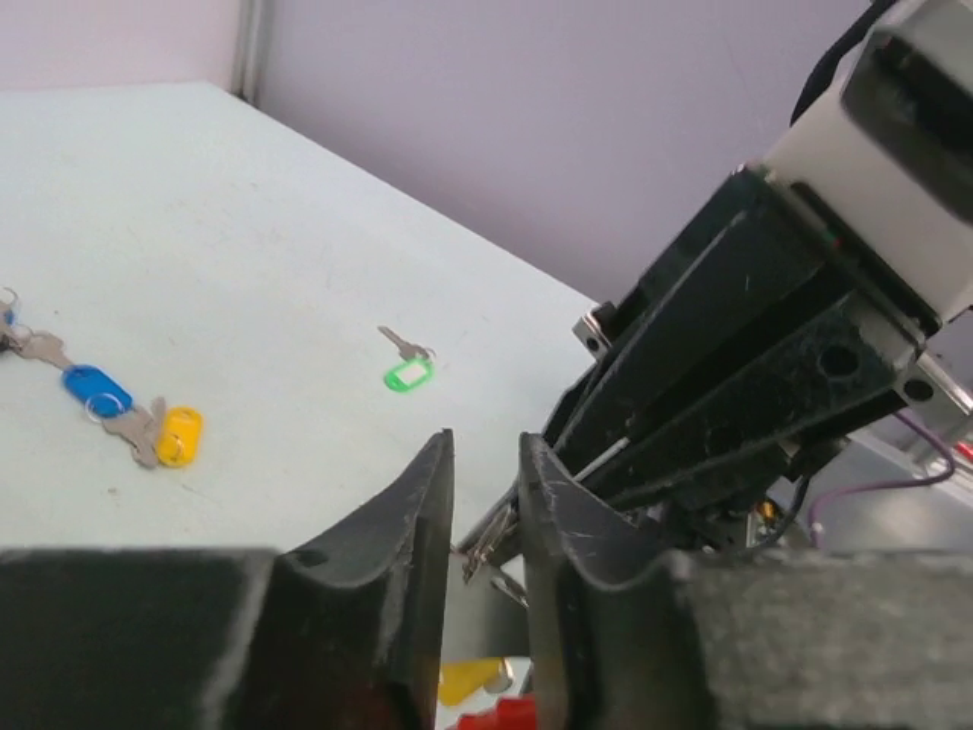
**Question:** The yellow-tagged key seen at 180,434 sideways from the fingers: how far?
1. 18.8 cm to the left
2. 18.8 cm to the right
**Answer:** 1. 18.8 cm to the left

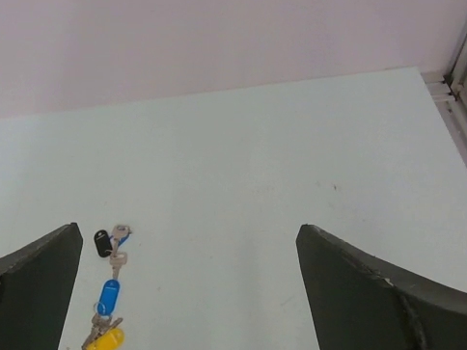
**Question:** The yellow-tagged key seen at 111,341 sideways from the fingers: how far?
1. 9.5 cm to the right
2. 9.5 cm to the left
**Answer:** 2. 9.5 cm to the left

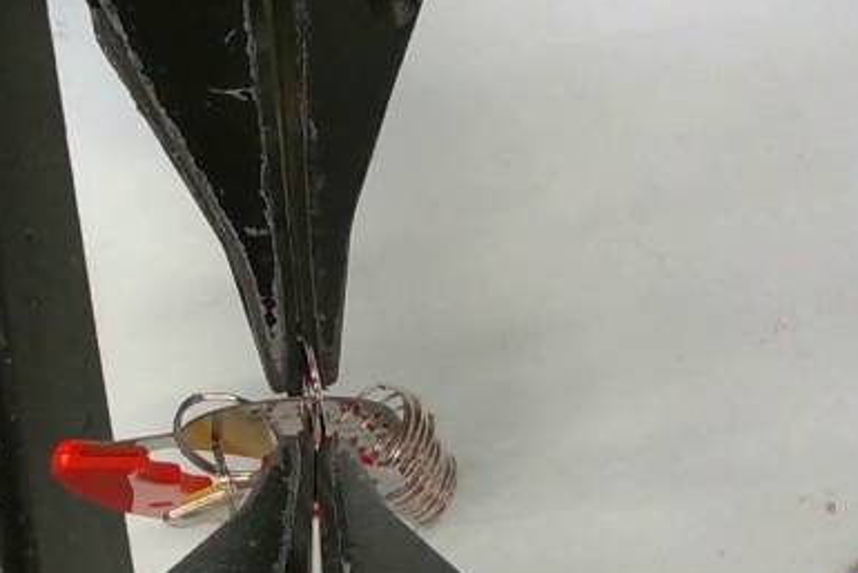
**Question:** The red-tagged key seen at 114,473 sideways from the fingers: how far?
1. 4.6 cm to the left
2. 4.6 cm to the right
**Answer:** 1. 4.6 cm to the left

